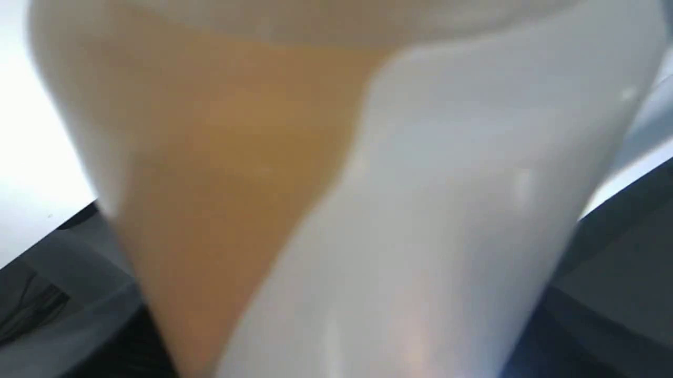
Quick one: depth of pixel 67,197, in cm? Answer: 44.6 centimetres.
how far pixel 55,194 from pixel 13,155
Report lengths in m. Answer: 0.085 metres.
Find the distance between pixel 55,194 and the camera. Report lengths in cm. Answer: 42.8 centimetres.
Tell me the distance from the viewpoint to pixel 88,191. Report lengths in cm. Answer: 47.0 centimetres.
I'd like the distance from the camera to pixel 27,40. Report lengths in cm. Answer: 29.7 centimetres.
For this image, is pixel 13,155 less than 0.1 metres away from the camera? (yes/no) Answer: No.
